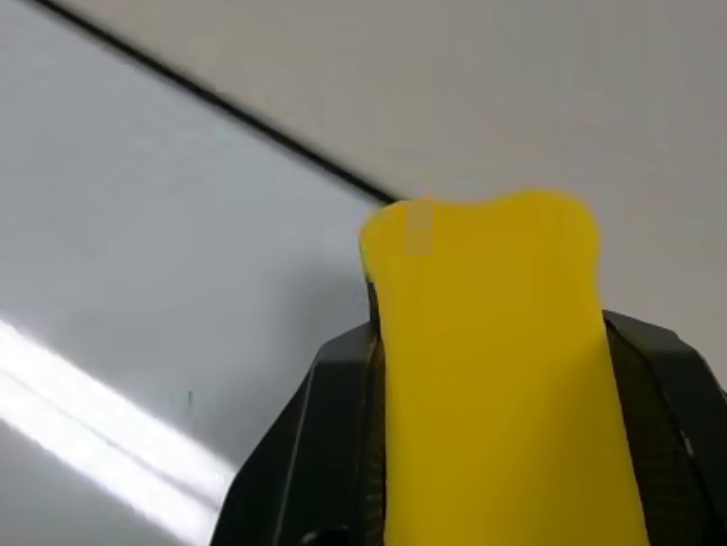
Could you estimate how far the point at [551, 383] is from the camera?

Roughly 8 cm.

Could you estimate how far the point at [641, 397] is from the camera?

It's roughly 8 cm from the lens.

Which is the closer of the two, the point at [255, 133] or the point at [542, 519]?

It looks like the point at [542, 519] is nearer.

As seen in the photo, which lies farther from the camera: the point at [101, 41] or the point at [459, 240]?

Looks like the point at [101, 41].

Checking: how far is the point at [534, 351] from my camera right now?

Depth: 8 cm.

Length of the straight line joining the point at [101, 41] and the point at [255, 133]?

The distance is about 4 cm.

